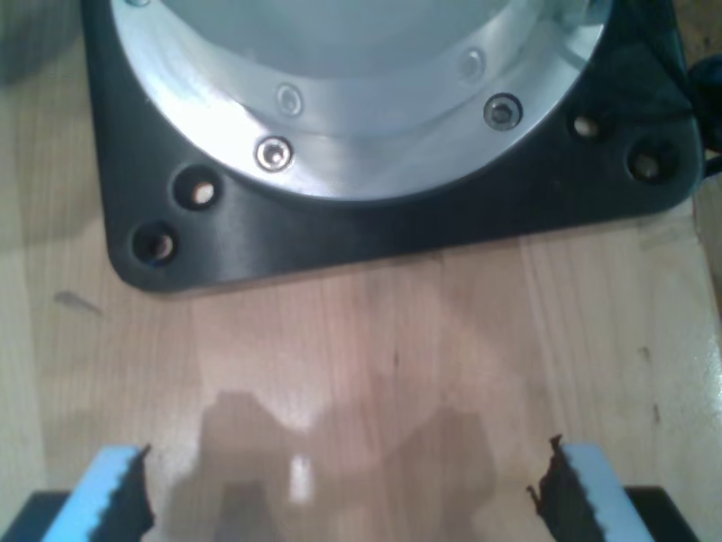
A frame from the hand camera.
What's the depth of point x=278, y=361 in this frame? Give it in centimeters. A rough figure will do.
17

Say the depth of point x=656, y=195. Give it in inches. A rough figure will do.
6

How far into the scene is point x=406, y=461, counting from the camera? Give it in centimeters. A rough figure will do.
17

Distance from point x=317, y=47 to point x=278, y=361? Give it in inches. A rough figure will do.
4

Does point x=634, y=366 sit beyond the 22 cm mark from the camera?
no

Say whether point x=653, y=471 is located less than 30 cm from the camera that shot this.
yes

